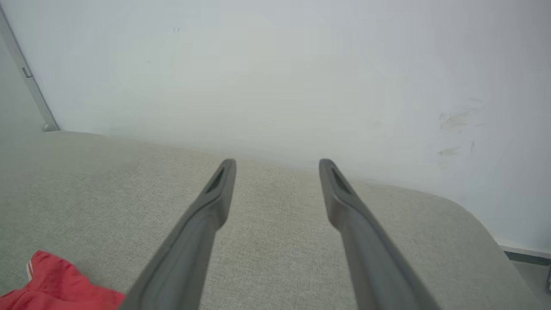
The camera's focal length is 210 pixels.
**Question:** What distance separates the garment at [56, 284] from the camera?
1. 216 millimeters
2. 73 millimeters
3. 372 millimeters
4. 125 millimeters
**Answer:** 1

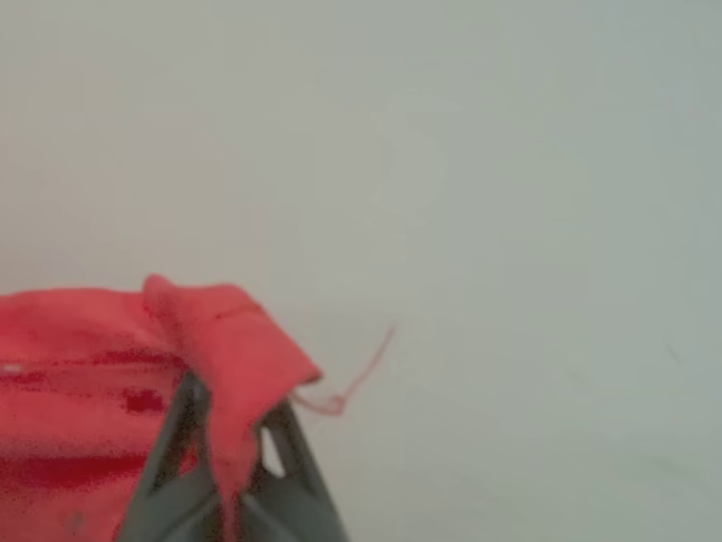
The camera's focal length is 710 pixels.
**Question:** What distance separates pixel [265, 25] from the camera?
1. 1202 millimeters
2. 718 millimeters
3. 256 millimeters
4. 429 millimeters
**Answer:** 3

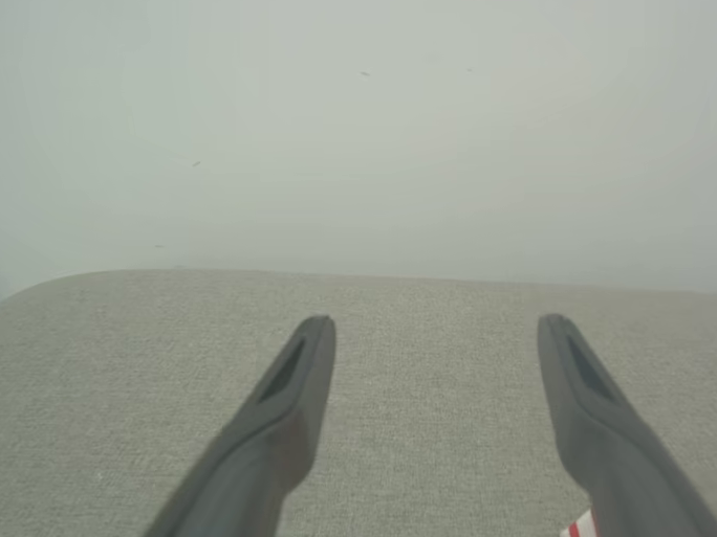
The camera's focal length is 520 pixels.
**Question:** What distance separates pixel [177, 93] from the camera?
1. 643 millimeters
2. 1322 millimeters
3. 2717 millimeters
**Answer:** 1

